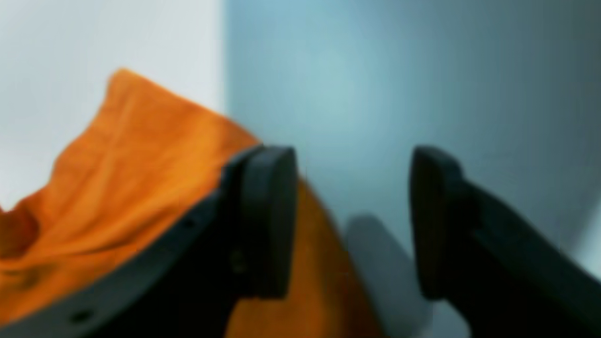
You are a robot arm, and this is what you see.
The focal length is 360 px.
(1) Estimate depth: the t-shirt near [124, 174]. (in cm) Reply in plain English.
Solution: The camera is 20.6 centimetres from the t-shirt near [124, 174].
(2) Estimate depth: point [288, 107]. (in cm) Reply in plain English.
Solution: The camera is 17.5 centimetres from point [288, 107].
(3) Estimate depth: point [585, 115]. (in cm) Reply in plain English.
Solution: The camera is 12.4 centimetres from point [585, 115].
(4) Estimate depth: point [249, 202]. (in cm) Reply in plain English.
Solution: The camera is 8.8 centimetres from point [249, 202].
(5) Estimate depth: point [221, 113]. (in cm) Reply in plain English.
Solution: The camera is 18.8 centimetres from point [221, 113].
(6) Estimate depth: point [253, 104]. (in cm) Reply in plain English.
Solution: The camera is 18.3 centimetres from point [253, 104].
